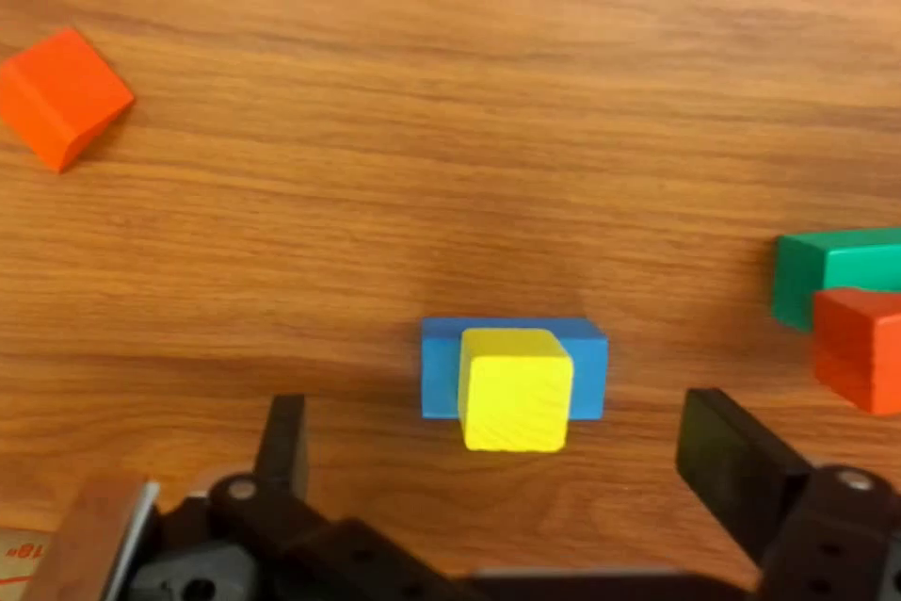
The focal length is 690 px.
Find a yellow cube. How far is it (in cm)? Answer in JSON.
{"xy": [515, 361], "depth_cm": 21.0}
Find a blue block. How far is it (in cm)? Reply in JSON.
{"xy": [587, 345], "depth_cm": 24.1}
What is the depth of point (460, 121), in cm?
24.2
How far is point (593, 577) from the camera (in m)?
0.093
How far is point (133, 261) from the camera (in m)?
0.263
